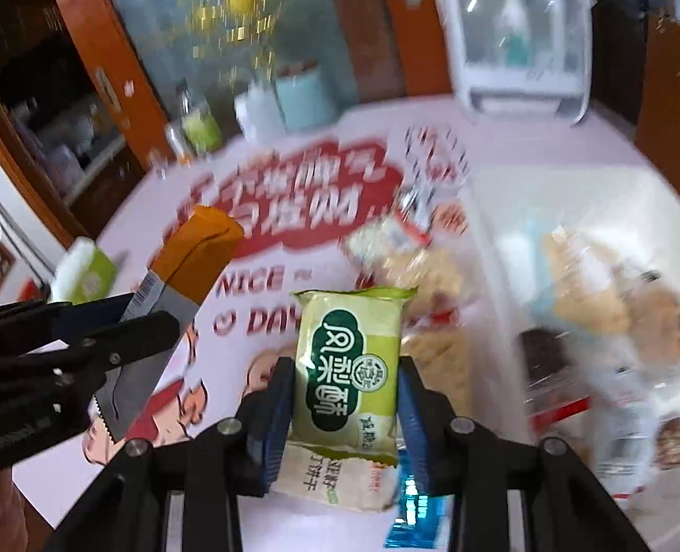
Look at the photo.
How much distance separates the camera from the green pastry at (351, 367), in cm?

11.4 cm

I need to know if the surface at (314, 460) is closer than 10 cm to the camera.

no

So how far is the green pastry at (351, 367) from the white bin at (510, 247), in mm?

267 mm

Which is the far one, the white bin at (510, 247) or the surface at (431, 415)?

the white bin at (510, 247)

